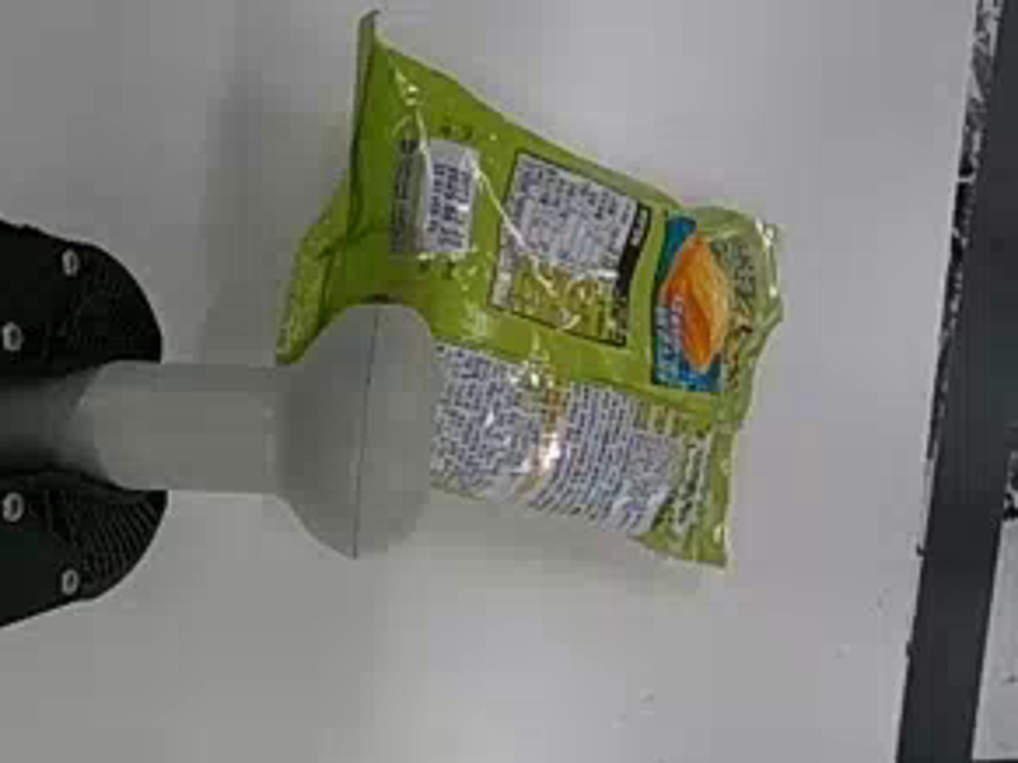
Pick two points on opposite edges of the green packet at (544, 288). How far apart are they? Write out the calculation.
Real size ≈ 13.5 cm
Edge pixels: (484, 497), (583, 157)
Size in the image = √((583 - 484)² + (497 - 157)²) = 354 px
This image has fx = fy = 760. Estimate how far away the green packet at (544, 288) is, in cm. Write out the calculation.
Distance = focal length × real size / size in the image = 760 × 13.5 / 354 = 29.0 cm
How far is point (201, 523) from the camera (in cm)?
28.0
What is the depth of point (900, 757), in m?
1.774
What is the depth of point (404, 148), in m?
0.260
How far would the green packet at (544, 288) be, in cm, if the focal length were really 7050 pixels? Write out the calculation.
Distance = focal length × real size / size in the image = 7050 × 13.5 / 354 = 268.9 cm
